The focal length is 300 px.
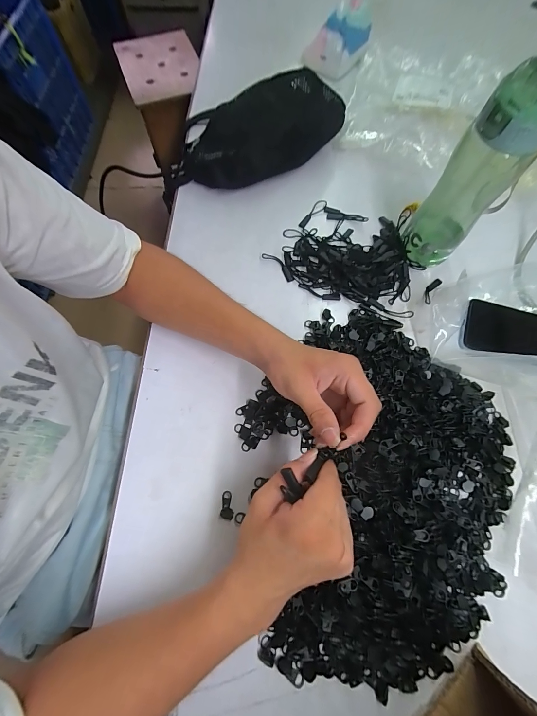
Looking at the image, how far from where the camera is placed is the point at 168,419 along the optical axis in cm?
34.7

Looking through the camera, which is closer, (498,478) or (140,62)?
(498,478)

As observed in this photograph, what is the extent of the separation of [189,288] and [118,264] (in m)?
0.073

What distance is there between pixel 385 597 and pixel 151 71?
1.404m

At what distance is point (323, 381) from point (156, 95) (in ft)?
3.686

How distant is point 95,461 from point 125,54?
1.281 m

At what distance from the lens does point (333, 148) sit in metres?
0.482

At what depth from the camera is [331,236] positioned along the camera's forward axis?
0.438 metres

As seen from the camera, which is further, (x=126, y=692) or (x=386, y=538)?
(x=386, y=538)

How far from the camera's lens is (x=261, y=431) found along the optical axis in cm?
34.0

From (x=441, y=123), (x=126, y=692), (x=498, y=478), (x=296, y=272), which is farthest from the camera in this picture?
(x=441, y=123)

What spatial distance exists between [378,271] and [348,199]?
0.202 meters

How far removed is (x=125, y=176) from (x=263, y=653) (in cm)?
184.6

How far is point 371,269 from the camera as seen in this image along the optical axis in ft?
1.360

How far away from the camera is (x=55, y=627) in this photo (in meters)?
0.323

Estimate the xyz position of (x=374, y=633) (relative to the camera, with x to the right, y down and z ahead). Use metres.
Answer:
(0.096, 0.248, 0.269)

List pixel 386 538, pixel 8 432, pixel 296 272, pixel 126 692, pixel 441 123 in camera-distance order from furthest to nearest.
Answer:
pixel 441 123, pixel 296 272, pixel 386 538, pixel 8 432, pixel 126 692

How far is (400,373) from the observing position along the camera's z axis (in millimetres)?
360

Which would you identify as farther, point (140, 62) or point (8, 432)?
point (140, 62)

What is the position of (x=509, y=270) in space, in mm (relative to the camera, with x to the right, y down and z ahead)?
(334, -121, 414)

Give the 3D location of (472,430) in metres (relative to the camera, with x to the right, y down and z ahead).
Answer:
(0.229, 0.081, 0.336)

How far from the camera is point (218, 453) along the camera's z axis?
1.100 ft

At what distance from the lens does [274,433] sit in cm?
34.3
